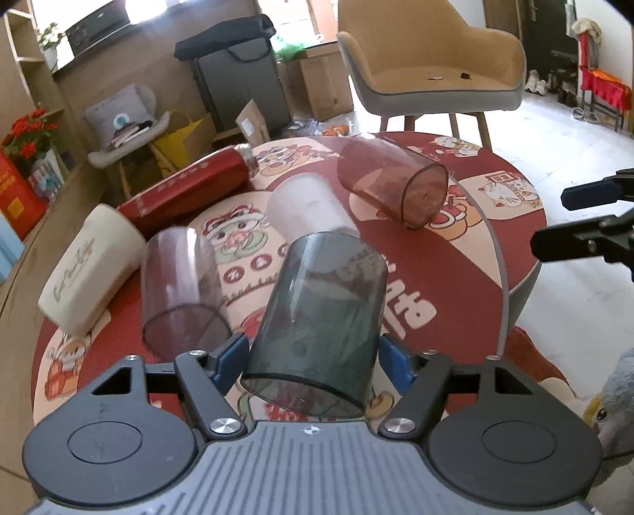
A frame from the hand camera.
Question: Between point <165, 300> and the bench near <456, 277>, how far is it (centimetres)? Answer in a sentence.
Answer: The distance of the bench near <456, 277> from point <165, 300> is about 21.0 centimetres.

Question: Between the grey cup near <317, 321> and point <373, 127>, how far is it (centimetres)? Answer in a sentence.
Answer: The distance of point <373, 127> from the grey cup near <317, 321> is about 167.1 centimetres.

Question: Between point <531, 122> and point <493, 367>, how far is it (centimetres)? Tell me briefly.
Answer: The distance of point <493, 367> from point <531, 122> is about 231.1 centimetres.

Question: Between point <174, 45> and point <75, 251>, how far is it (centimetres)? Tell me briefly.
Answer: The distance of point <75, 251> from point <174, 45> is about 172.2 centimetres.

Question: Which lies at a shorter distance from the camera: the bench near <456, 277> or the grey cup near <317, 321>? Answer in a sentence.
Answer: Between the bench near <456, 277> and the grey cup near <317, 321>, the one that comes first in depth is the grey cup.

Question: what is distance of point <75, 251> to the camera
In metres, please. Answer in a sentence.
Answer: The estimated depth of point <75, 251> from the camera is 0.236 metres.

